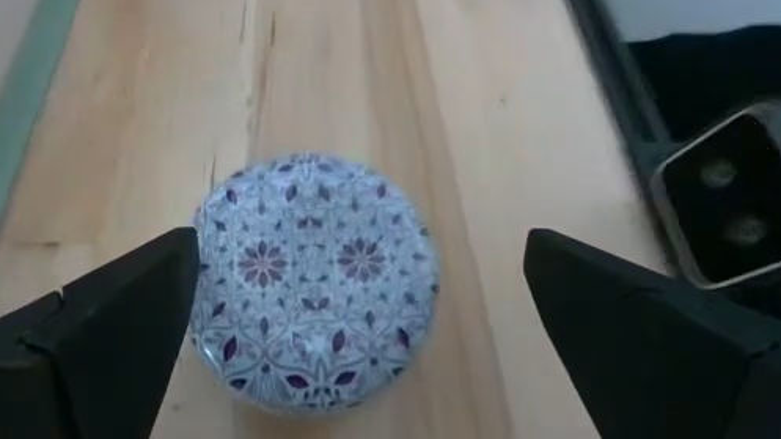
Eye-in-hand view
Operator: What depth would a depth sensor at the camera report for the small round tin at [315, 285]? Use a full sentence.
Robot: Relative to the camera, the small round tin at [315, 285] sits at a depth of 11.3cm.
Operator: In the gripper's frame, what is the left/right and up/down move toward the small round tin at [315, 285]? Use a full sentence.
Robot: The gripper is lined up with the small round tin at [315, 285] once it moves 1.1cm left and 0.9cm down.
